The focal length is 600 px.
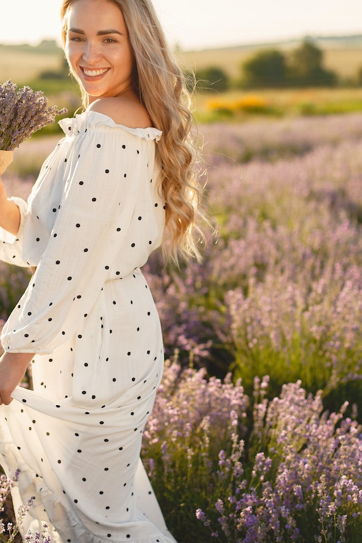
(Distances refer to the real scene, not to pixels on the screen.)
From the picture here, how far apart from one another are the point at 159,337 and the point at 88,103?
0.84 m

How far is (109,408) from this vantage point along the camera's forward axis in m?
1.78

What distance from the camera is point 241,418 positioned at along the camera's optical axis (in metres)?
2.80

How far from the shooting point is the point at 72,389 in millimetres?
1758

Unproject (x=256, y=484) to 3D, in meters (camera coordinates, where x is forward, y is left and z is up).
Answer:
(2.22, -0.28, -0.78)

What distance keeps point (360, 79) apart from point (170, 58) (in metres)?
41.6

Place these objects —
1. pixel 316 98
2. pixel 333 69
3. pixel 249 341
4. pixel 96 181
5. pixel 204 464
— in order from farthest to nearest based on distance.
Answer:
pixel 333 69 → pixel 316 98 → pixel 249 341 → pixel 204 464 → pixel 96 181

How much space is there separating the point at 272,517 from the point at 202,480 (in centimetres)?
42

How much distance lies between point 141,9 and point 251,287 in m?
2.21

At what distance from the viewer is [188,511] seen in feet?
7.53

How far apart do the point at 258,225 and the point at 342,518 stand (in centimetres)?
376

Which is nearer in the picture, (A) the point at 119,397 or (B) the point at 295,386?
(A) the point at 119,397

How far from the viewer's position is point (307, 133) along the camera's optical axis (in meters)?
10.5

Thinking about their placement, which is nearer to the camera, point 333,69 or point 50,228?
point 50,228

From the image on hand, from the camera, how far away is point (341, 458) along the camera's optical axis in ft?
7.08

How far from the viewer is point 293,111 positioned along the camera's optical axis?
20253 mm

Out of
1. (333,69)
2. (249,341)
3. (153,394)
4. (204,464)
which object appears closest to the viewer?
(153,394)

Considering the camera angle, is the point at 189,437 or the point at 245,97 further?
the point at 245,97

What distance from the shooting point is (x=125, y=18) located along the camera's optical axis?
5.61 ft

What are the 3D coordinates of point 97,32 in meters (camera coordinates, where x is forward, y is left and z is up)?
(1.70, 0.24, 0.69)

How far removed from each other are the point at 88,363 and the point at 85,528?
55cm

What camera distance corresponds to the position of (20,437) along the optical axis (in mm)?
1859

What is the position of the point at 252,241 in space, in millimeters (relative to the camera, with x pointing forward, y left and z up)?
(4717, -561, 240)
